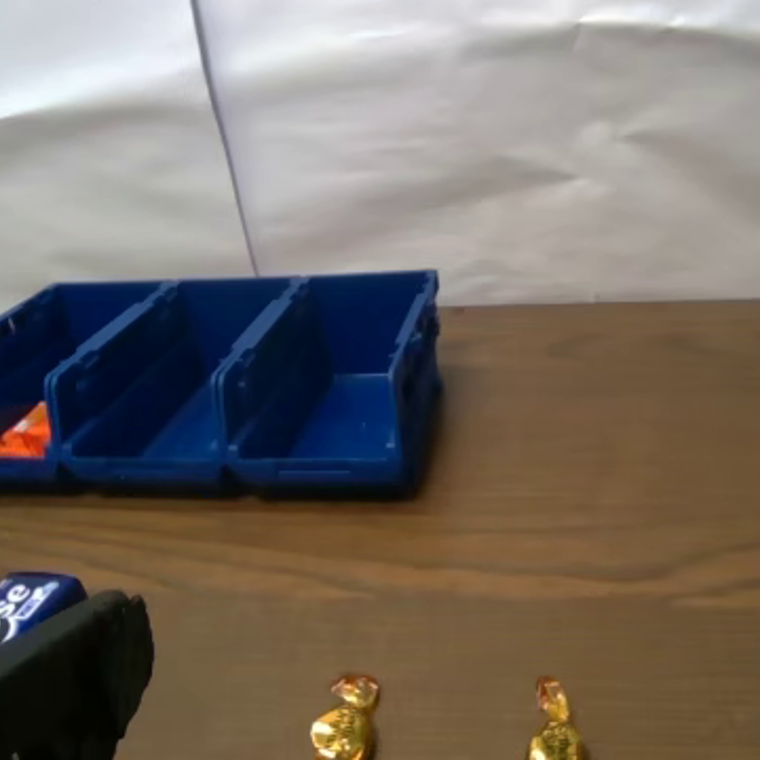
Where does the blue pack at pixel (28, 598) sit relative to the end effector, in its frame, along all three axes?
8.2 inches left, then 6.3 inches down, then 6.0 inches forward.

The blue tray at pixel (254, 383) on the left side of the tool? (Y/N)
Y.

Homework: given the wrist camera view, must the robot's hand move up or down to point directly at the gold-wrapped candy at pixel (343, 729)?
Down.

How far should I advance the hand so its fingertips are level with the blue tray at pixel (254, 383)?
10.9 inches.

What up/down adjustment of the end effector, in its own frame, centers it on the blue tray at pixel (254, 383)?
4.5 inches down.

